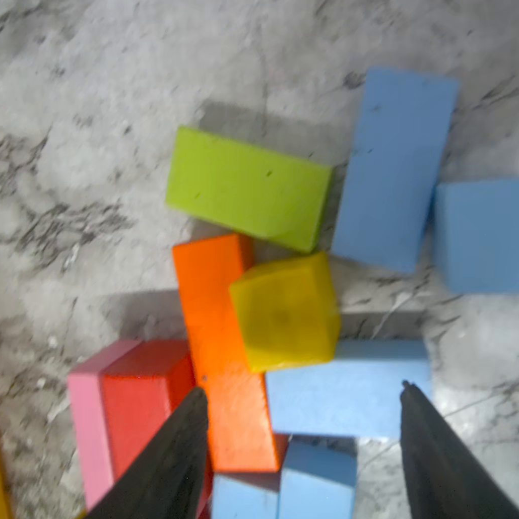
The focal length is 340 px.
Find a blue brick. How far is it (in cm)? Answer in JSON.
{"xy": [346, 395], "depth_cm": 12.3}
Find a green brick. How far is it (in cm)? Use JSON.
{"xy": [248, 189], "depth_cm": 12.5}
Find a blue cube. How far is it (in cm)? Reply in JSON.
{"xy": [500, 234], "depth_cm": 9.4}
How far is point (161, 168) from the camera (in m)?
0.148
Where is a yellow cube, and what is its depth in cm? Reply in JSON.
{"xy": [285, 310], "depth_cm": 11.0}
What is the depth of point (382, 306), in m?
0.133
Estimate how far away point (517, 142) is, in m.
0.118
